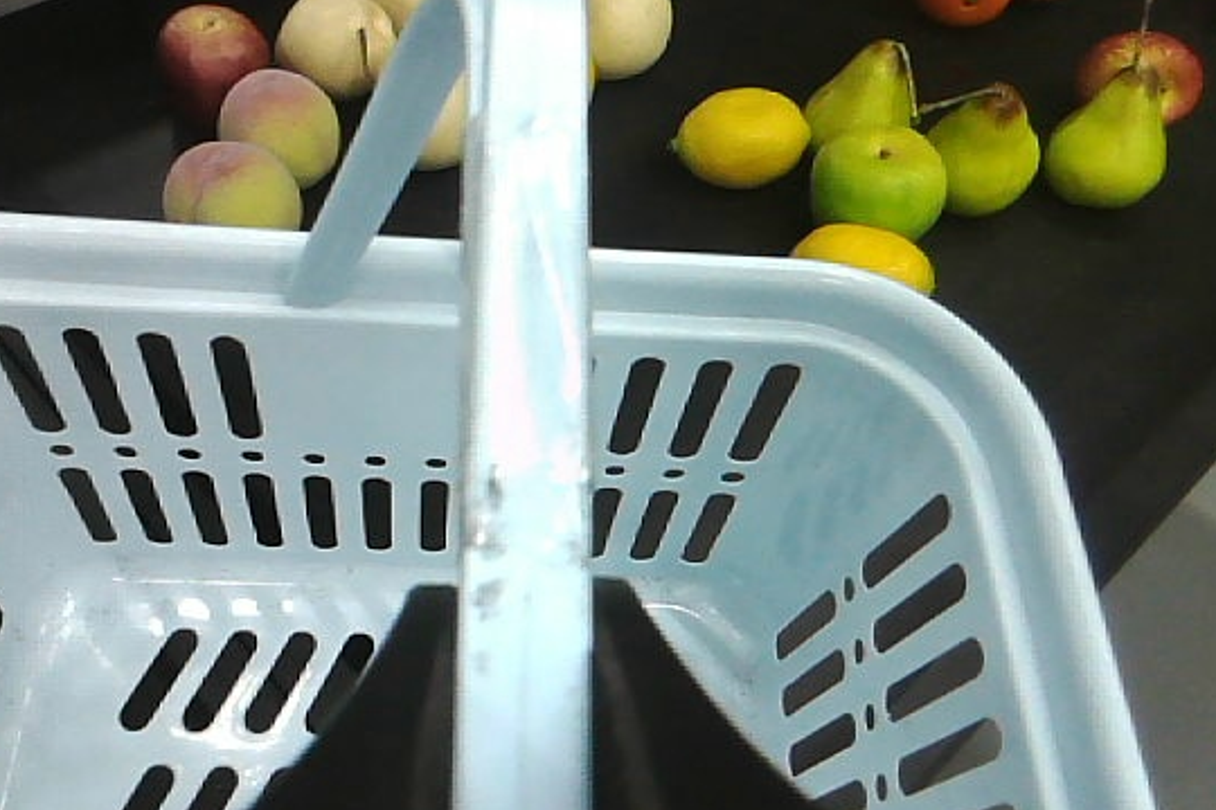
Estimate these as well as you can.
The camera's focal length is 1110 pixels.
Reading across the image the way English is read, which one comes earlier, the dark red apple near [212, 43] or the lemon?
the dark red apple
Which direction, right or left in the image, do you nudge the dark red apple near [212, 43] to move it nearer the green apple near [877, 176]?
right
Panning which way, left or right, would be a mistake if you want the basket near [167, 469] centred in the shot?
right
